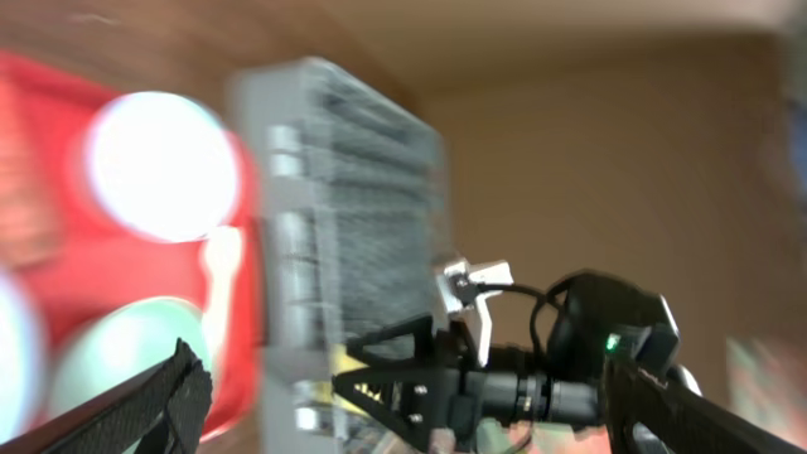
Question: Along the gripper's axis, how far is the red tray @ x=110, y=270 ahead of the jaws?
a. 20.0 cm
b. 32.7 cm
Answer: a.

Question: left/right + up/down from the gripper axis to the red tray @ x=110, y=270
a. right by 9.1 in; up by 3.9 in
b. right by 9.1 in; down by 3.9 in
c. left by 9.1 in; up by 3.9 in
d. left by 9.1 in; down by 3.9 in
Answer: d.

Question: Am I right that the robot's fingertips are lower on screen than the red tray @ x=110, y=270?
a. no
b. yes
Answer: b.

